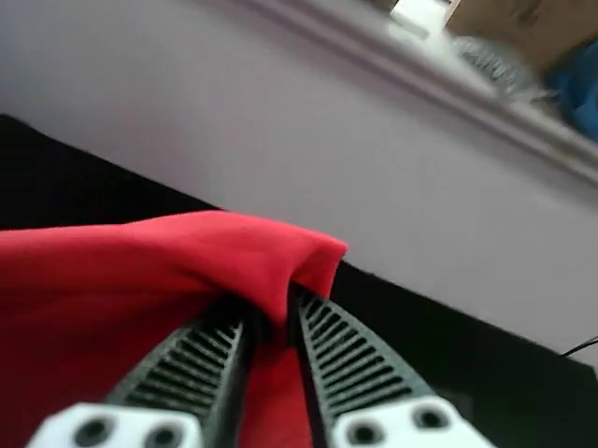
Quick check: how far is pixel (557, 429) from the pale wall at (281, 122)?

Close to 18.1 inches.

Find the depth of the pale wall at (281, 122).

16.8 inches or so.

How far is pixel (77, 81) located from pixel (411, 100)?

About 13.0 inches.

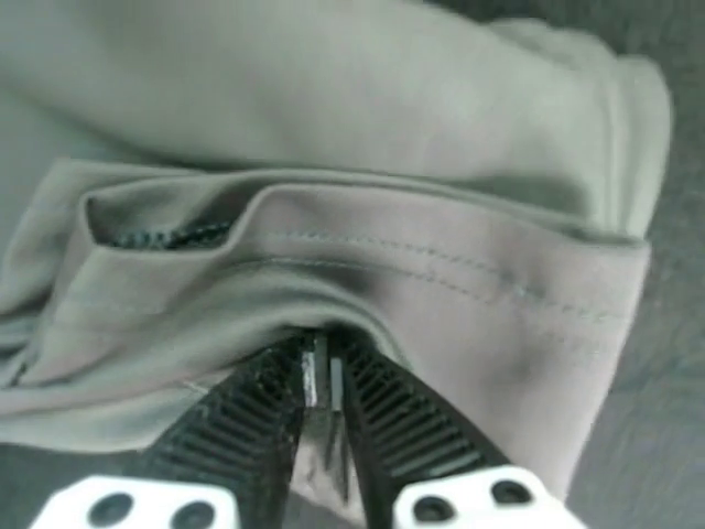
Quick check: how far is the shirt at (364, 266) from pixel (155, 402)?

Close to 2.8 inches.

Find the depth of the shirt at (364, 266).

5.3 inches or so.

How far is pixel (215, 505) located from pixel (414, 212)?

About 3.2 inches.

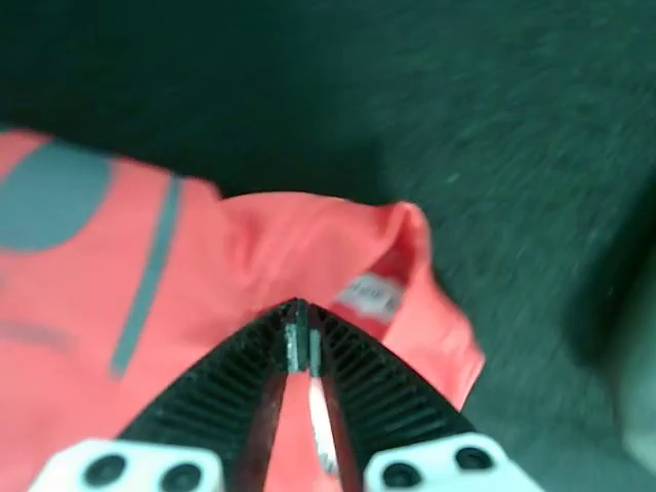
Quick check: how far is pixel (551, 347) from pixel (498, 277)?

Close to 1.3 inches.

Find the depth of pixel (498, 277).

5.8 inches or so.

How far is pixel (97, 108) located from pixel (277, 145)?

About 2.0 inches.

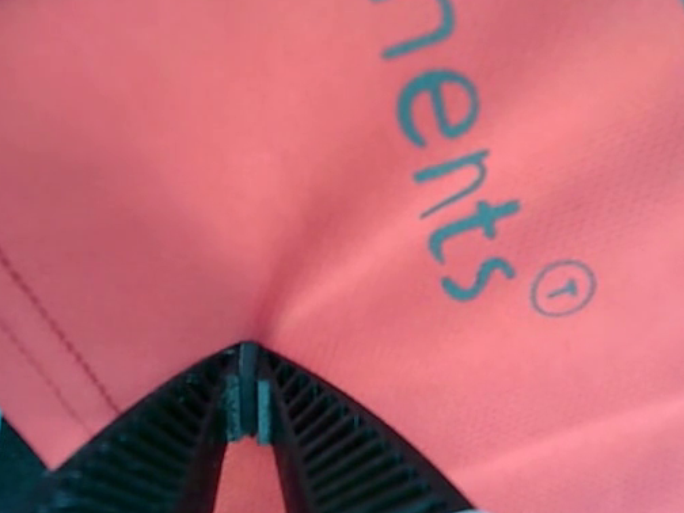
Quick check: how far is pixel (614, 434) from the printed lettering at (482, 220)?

Close to 2.8 inches.

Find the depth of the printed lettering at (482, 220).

5.5 inches or so.

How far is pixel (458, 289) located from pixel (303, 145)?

About 2.0 inches.

